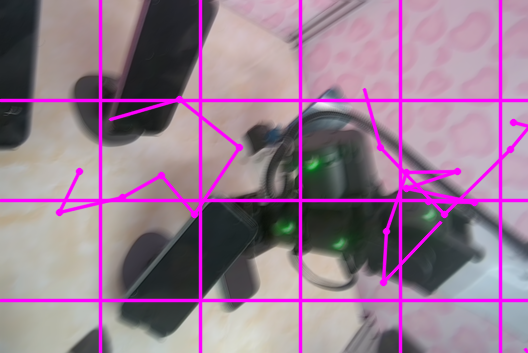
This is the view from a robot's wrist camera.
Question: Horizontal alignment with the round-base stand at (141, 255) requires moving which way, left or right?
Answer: To center on the round-base stand at (141, 255), the arm must translate left.

